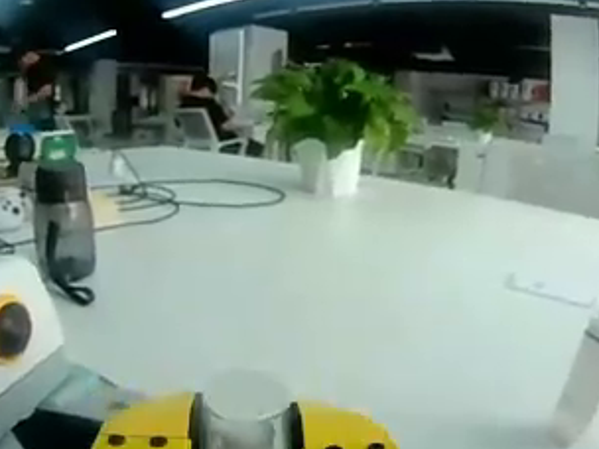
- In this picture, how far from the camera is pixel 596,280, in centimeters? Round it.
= 49
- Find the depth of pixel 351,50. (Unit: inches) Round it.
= 197
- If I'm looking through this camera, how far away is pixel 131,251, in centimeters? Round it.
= 54
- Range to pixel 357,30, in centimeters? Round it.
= 483
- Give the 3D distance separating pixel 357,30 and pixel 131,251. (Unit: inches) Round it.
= 199
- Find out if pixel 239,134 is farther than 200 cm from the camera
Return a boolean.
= True
